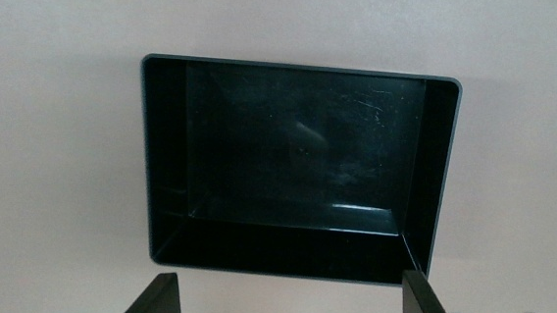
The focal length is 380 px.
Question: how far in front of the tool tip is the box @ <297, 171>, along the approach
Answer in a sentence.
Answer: The gripper's remaining advance to be level with the box @ <297, 171> is 13.8 in.

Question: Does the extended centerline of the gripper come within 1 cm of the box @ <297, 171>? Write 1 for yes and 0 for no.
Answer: 0

